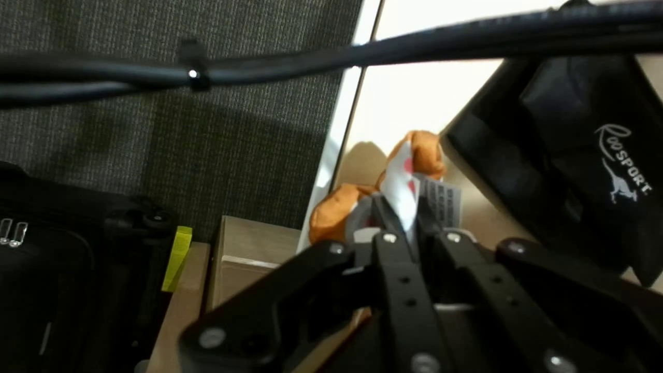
Input: Estimate the extra distance from the camera to the tray at (419, 98) compared with the point at (239, 354). Measure in centimeters. Number only.
Output: 11.9
Input: The packet at (328, 212) and the point at (334, 29): which is further from the camera?
Output: point at (334, 29)
Input: Tell me how far into the scene the point at (169, 132) sits, measured from the camera. Measure in centimeters. Number only.
Output: 80.5
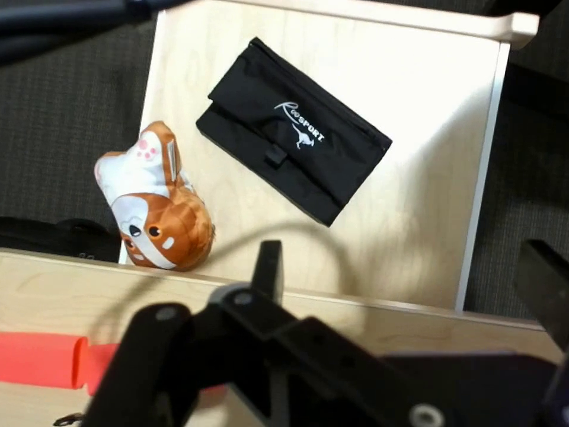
Input: Estimate the extra distance from the camera to the tray at (408, 237) compared with the point at (268, 327). Measure in centimeters. Number only.
Output: 31.4
Input: The point at (486, 399) and the point at (373, 114): which is further from the camera?
Output: point at (373, 114)
Input: Tell me how far into the scene the point at (344, 120) sits, measured from the camera. Measure in centimeters. Number only.
Output: 39.7
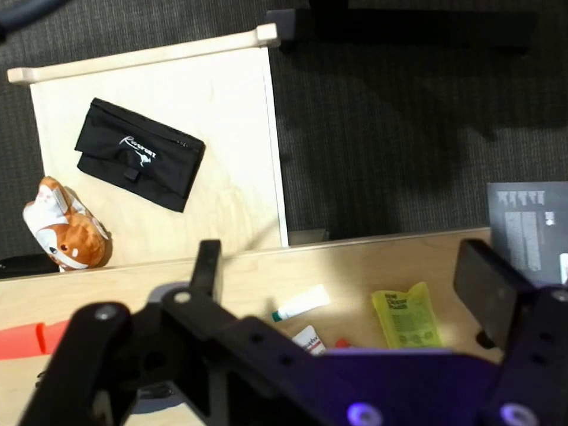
Input: Estimate the extra distance from the camera to the black pouch at (142, 154) compared with the point at (541, 332). Measure in centimeters. Number only.
Output: 47.6
Input: The point at (478, 289) and the point at (457, 151): which is further from the camera?
Output: point at (457, 151)
Input: Tell me how far into the scene the point at (389, 65) sits, measured from the camera. Measure in centimeters. Number only.
Output: 119.5
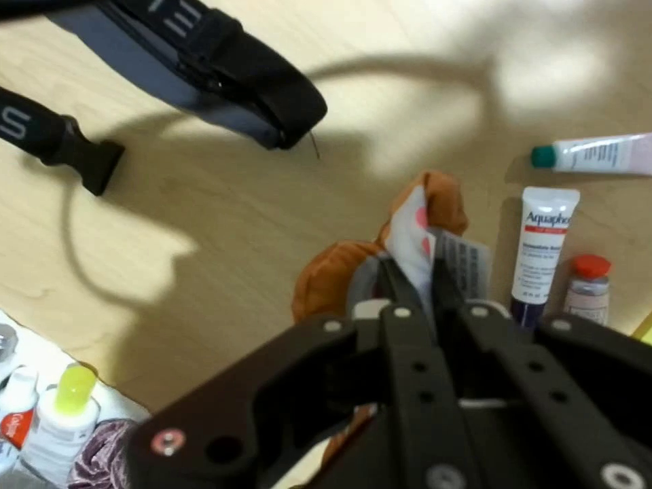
Input: Estimate the extra distance from the camera to the point at (415, 164) compared with the printed white tag at (466, 263). Measure in centimeters. Number only.
Output: 11.4
Input: The point at (55, 232) and the orange packet at (327, 278): which is further from the camera?
Output: point at (55, 232)
Input: Tell me how far into the scene the point at (608, 155) sits, measured from the camera. Measure in centimeters. Number only.
Output: 25.2
